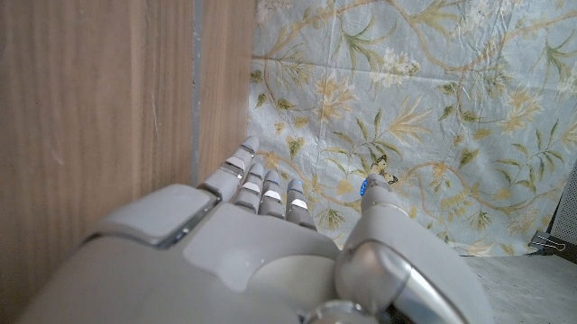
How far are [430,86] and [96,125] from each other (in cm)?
55.5

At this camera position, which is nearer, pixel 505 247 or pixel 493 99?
pixel 493 99

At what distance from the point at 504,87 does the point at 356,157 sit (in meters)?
0.344

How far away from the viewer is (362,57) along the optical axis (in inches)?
17.09

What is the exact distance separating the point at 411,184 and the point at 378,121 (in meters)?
0.187

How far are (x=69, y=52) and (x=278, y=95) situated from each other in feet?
1.298

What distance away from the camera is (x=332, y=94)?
18.07 inches

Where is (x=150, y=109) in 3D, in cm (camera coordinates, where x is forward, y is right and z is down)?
(15.2, -10.8, -4.2)

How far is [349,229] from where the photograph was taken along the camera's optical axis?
53.9 centimetres

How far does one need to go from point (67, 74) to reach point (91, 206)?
0.064 metres

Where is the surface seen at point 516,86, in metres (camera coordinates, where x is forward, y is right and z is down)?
(0.445, 0.496, -0.169)

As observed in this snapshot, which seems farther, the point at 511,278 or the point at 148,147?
the point at 511,278

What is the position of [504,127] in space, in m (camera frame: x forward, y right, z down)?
(0.472, 0.500, -0.091)

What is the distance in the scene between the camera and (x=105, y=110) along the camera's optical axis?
0.116m

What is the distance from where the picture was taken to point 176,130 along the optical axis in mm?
187

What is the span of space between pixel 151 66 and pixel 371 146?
0.458 metres

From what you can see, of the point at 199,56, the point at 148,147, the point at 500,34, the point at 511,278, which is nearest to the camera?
the point at 148,147

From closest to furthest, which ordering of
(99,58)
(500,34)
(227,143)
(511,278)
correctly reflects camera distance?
1. (99,58)
2. (227,143)
3. (500,34)
4. (511,278)

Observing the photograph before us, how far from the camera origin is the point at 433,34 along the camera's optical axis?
415 millimetres

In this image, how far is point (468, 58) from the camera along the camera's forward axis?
0.427 metres

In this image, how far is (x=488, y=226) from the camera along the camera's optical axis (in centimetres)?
57.1

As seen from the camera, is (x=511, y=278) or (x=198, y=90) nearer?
(x=198, y=90)

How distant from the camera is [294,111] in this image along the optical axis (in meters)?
0.476
